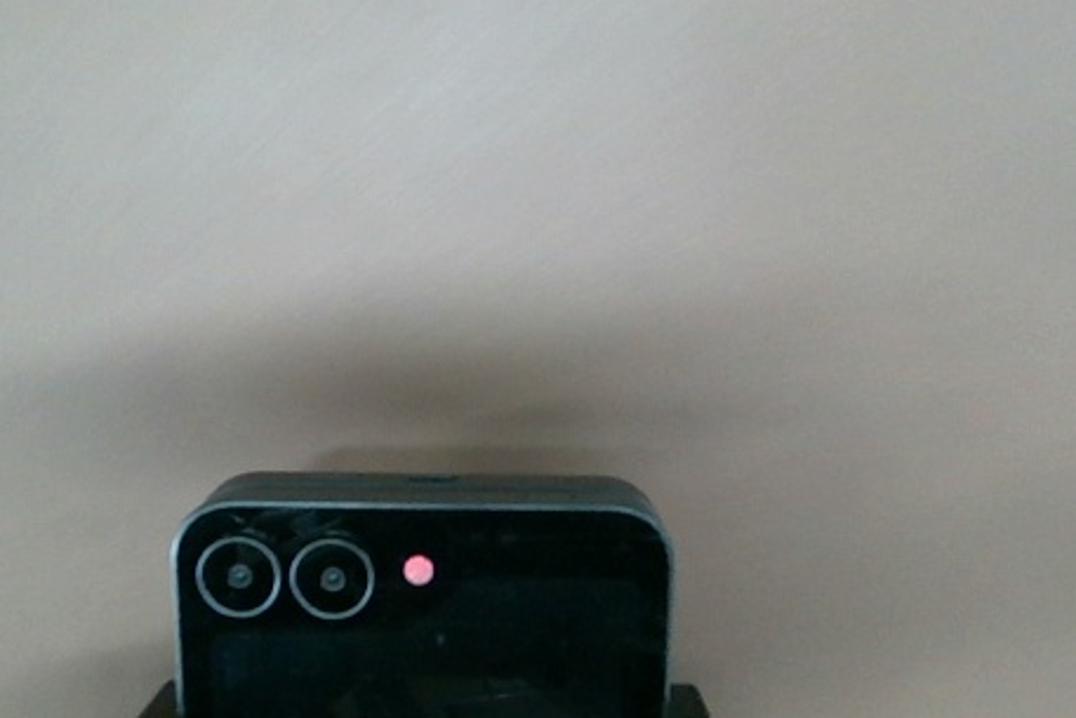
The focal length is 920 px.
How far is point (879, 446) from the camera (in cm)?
18.6
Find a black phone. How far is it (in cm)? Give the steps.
Location: (424, 657)
Edges: (182, 700), (665, 700)
Size in pixels = 665 - 182 = 483 px
Physical size ~ 7.0 cm
Distance from the camera = focal length * physical size / size in pixels = 920 * 7.0 / 483 = 13.3 cm
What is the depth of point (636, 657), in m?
0.133
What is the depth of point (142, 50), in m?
0.166
